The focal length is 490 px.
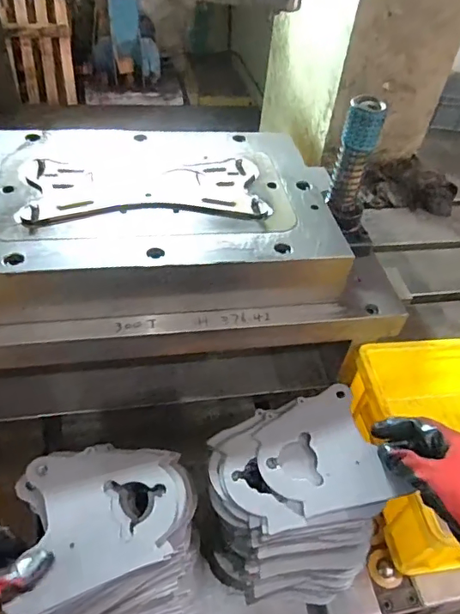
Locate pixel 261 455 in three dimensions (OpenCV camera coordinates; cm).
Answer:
(3.1, 14.8, 48.4)

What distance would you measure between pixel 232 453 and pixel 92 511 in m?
0.14

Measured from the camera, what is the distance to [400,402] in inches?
30.10

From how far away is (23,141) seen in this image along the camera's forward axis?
0.72m

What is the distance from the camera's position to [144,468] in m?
0.47

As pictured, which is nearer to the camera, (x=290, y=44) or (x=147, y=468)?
(x=147, y=468)

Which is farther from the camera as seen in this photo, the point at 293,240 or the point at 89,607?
the point at 293,240

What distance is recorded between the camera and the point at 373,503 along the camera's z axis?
460 mm

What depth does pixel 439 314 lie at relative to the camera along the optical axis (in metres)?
0.93

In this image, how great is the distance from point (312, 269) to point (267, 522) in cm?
29.2

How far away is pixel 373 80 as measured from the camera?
117.7 centimetres

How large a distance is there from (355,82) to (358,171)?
0.60 metres

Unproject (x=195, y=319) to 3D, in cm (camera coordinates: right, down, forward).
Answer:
(-4.3, 1.6, 59.9)

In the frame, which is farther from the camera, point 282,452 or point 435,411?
point 435,411

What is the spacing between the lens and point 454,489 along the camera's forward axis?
1.322 ft

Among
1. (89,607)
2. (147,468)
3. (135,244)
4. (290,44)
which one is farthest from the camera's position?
(290,44)

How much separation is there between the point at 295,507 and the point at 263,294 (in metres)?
0.25

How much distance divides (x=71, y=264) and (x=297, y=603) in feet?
1.53

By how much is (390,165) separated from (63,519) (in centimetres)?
121.2

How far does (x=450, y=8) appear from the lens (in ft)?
3.82

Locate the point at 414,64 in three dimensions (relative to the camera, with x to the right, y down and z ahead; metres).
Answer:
(0.458, -0.600, 1.212)

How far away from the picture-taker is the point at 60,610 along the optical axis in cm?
38.9

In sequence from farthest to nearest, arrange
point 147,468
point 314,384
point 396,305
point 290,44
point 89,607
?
1. point 290,44
2. point 314,384
3. point 396,305
4. point 147,468
5. point 89,607
